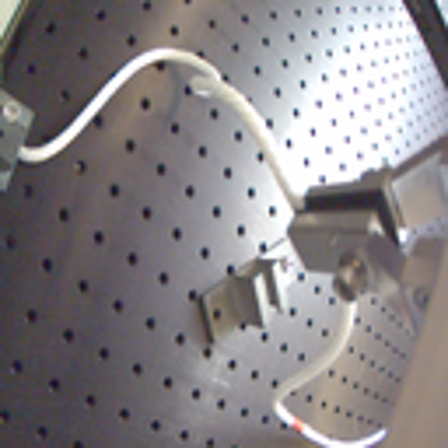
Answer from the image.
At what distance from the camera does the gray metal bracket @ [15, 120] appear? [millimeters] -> 166
